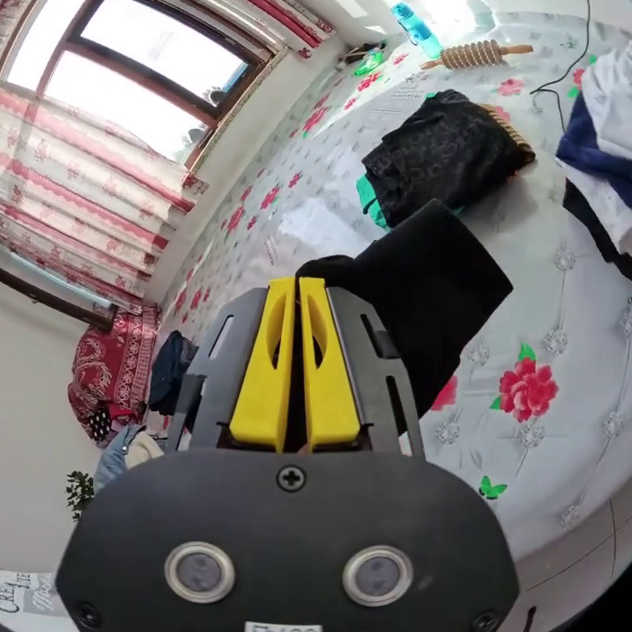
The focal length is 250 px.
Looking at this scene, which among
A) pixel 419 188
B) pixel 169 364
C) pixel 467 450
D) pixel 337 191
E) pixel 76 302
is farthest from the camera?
pixel 76 302

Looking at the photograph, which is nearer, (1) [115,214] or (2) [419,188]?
(2) [419,188]

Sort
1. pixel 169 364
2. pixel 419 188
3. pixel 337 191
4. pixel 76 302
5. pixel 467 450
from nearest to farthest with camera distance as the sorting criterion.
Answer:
1. pixel 467 450
2. pixel 419 188
3. pixel 337 191
4. pixel 169 364
5. pixel 76 302

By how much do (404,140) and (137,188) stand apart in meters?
1.790

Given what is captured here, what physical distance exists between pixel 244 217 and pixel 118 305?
5.274ft

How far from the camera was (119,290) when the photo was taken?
1.849 m

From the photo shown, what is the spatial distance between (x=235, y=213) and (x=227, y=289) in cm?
67.5

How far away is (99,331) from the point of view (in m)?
1.672

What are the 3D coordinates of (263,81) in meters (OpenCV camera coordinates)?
(-0.304, -1.552, 1.181)

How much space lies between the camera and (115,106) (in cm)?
104.2

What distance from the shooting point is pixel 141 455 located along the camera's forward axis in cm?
88.8

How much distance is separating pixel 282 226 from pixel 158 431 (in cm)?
128.9

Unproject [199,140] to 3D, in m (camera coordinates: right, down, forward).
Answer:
(-0.894, -1.360, 1.517)

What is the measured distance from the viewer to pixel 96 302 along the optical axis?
1.796m

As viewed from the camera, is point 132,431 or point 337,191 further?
point 132,431

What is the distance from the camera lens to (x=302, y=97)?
52.16 inches

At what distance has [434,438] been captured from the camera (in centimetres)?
34.5

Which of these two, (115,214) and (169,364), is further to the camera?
(115,214)

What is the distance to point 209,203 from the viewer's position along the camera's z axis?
1.671 m

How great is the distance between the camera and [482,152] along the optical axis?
0.310 metres

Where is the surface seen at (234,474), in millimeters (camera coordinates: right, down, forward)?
(-17, 35, 48)

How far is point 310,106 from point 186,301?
160.5cm

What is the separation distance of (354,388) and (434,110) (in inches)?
23.24
